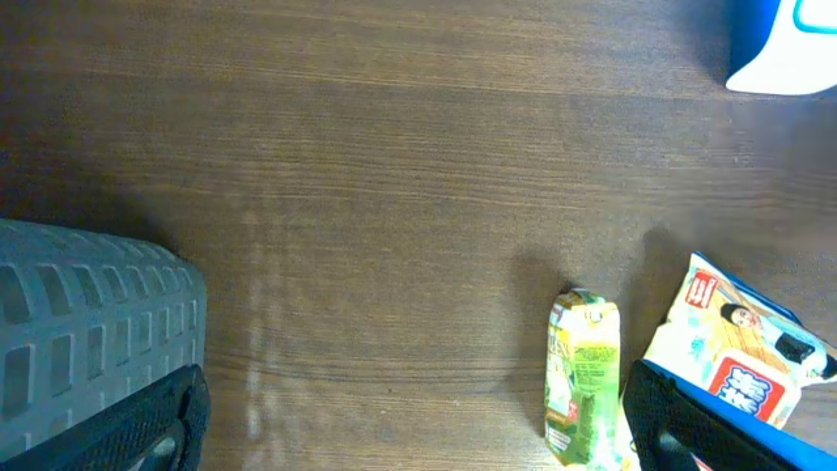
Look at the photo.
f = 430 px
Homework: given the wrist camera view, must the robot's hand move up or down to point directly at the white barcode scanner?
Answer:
Up
